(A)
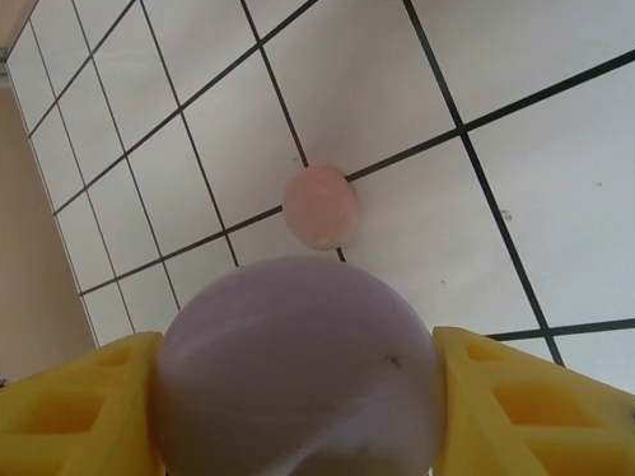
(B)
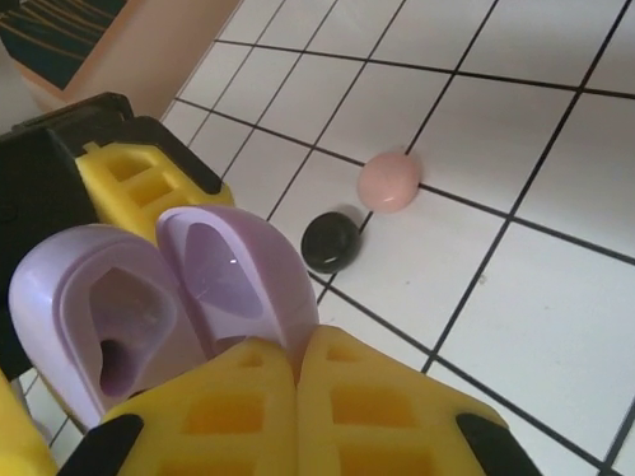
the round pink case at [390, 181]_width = 4.9 cm
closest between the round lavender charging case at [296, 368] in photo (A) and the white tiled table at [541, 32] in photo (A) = the round lavender charging case
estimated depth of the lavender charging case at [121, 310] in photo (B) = 8.4 cm
